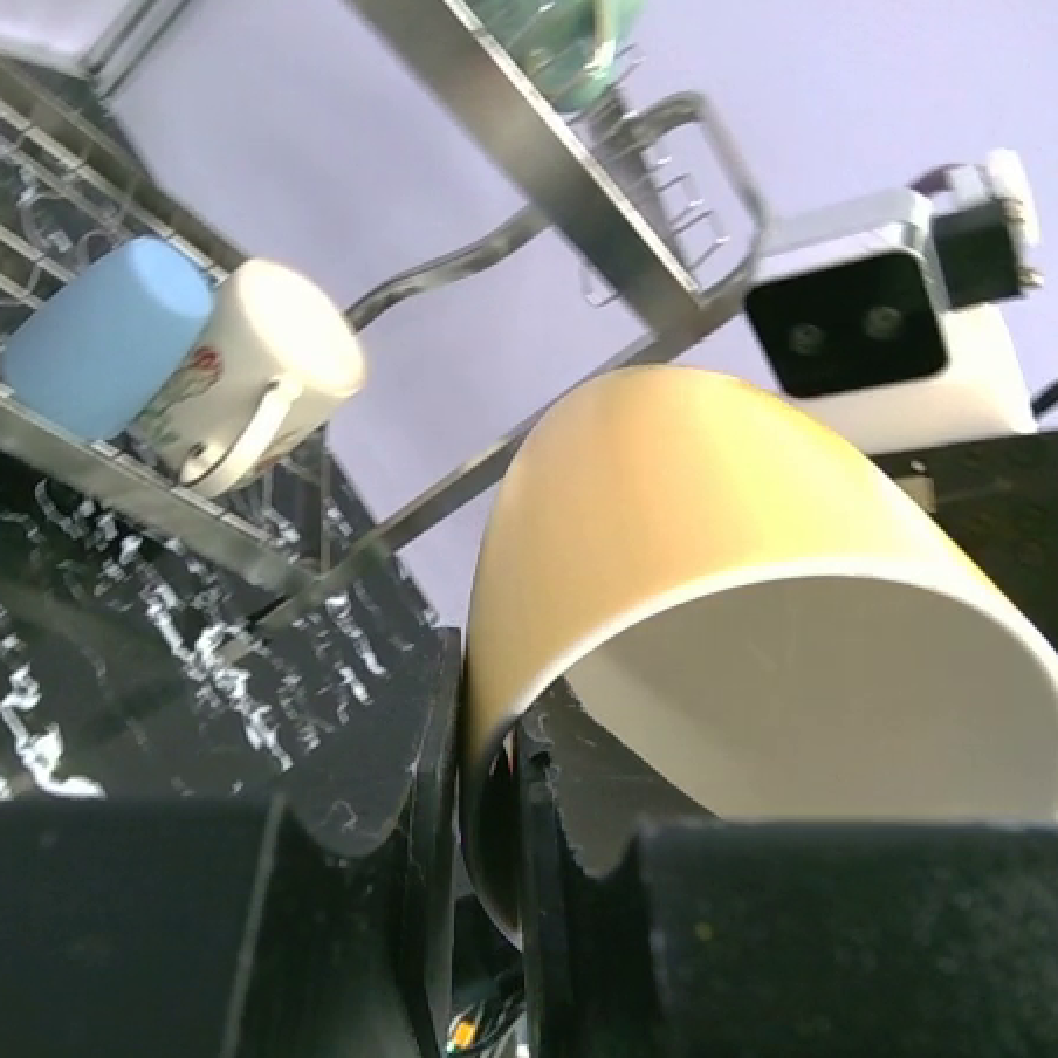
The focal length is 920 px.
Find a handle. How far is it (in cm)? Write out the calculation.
Pixel: (209, 478)
Endpoints: (192, 491), (298, 385)
Size in the image = √((298 − 192)² + (491 − 385)²) = 150 px
Actual size ≈ 8.6 cm
Distance = focal length × actual size ÷ size in the image = 920 × 8.6 ÷ 150 = 52.7 cm
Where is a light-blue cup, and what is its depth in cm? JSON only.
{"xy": [90, 361], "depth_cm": 48.1}
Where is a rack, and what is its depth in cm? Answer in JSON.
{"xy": [69, 193], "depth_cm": 62.4}
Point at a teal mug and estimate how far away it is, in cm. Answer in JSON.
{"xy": [562, 24], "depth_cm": 44.3}
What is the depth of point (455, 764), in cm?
11.9
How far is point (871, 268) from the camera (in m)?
0.20
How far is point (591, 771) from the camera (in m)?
0.09
